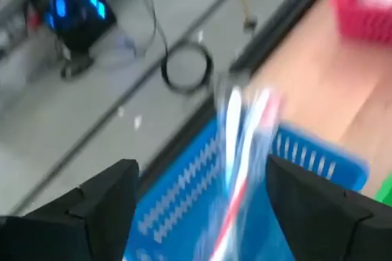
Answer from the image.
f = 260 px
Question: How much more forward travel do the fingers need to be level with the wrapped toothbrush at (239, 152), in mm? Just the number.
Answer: 81

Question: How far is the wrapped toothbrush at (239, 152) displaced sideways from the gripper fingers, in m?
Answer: right by 0.037

